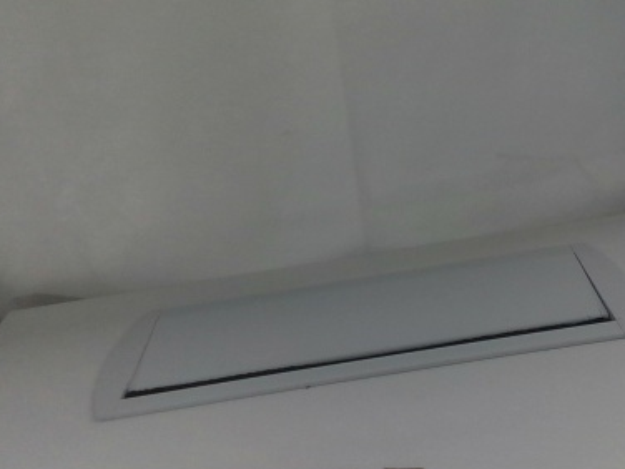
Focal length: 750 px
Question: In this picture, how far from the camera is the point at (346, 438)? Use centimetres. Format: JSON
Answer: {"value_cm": 39.8}

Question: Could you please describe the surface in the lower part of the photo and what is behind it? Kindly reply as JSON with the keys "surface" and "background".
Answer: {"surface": "plain white surface", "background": "plain pale grey or whitish backdrop"}

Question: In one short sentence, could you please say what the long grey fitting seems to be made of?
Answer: It seems to be made of metal or plastic with a smooth, matte finish.

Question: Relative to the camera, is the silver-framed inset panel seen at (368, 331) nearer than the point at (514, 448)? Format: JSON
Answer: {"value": false}

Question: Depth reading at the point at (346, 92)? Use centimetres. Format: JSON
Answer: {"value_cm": 52.7}

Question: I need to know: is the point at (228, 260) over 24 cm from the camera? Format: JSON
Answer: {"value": true}

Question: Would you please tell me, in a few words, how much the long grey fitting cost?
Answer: Sorry, the photo can't show that.

